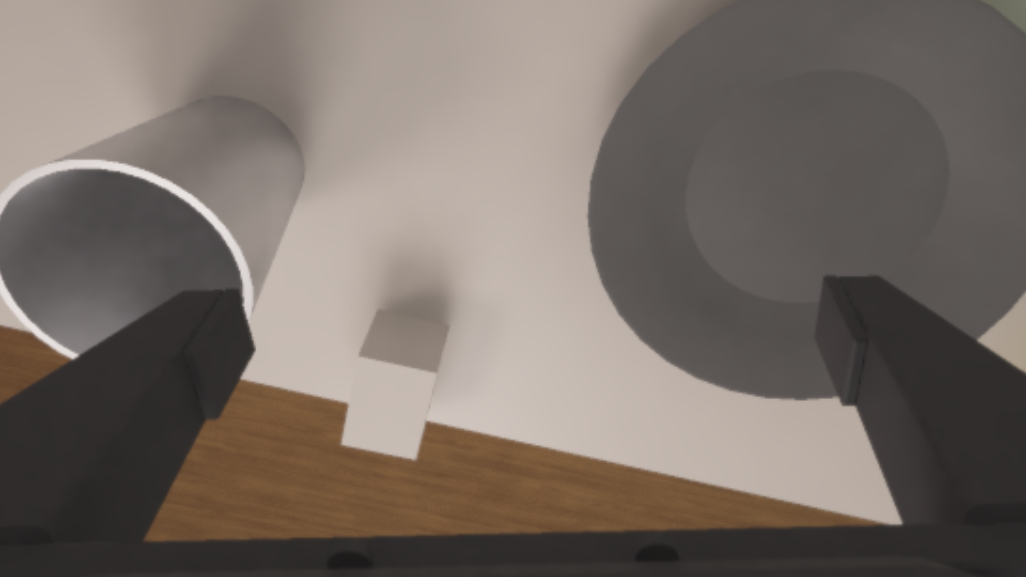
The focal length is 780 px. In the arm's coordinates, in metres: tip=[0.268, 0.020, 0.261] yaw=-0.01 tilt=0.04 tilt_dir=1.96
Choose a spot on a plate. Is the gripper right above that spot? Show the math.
Plate: pixel (827, 173)
Spot straight below the gripper: (566, 23)
Offset right in the picture ~ 0.115 m
Offset up in the picture ~ -0.068 m
Picture right, in the arm's axes = (cos(yaw), sin(yaw)) = (cos(-0.01), sin(-0.01)) = (1.000, -0.010)
Picture up, in the arm's axes = (-sin(yaw), cos(yaw)) = (0.010, 1.000)
Move = offset right * picture right + offset up * picture up = 0.115 * (1.000, -0.010) + (-0.068) * (0.010, 1.000) = (0.114, -0.069) m
New position = tip + move = (0.268, 0.020) + (0.114, -0.069) = (0.382, -0.049) m
Distance to move = sqrt(0.114**2 + (-0.069)**2) = 0.133 m
Lined up (within 0.02 m)? 0.133 >= 0.02, so no
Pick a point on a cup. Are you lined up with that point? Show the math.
Cup: pixel (138, 232)
Spot straight below the gripper: (566, 23)
Offset right in the picture ~ -0.179 m
Offset up in the picture ~ -0.075 m
Picture right, in the arm's axes = (cos(yaw), sin(yaw)) = (cos(-0.01), sin(-0.01)) = (1.000, -0.010)
Picture up, in the arm's axes = (-sin(yaw), cos(yaw)) = (0.010, 1.000)
Move = offset right * picture right + offset up * picture up = -0.179 * (1.000, -0.010) + (-0.075) * (0.010, 1.000) = (-0.180, -0.073) m
New position = tip + move = (0.268, 0.020) + (-0.180, -0.073) = (0.088, -0.053) m
Distance to move = sqrt((-0.180)**2 + (-0.073)**2) = 0.194 m
Lined up (within 0.02 m)? 0.194 >= 0.02, so no
